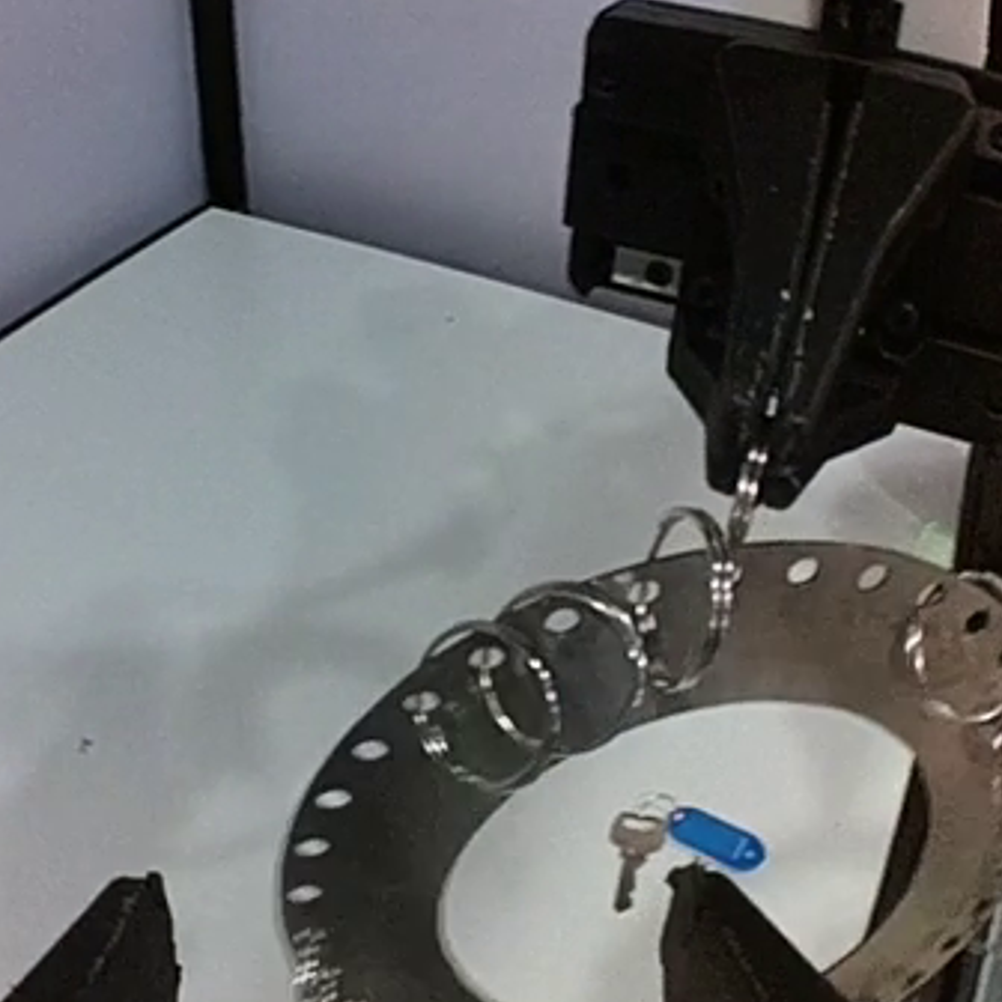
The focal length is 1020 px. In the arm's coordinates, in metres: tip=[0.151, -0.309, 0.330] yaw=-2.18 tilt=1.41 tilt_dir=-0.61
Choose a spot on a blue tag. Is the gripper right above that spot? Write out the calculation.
Blue tag: pixel (693, 827)
Where the gripper would land: below the image
Gap right in the image ≈ 0.122 m
Gap up in the image ≈ 0.194 m
Image right, in the arm's axes = (cos(yaw), sin(yaw)) = (cos(-2.18), sin(-2.18)) = (-0.572, -0.820)
Image up, in the arm's axes = (-sin(yaw), cos(yaw)) = (0.820, -0.572)
Move = gap right × image right + gap up × image up = 0.122 × (-0.572, -0.820) + 0.194 × (0.820, -0.572) = (0.089, -0.211) m
Target = tip + move = (0.151, -0.309) + (0.089, -0.211) = (0.240, -0.520) m
Length of the move = √(0.089² + (-0.211)²) = 0.229 m
Lined up (within 0.02 m)? 0.229 ≥ 0.02, so no
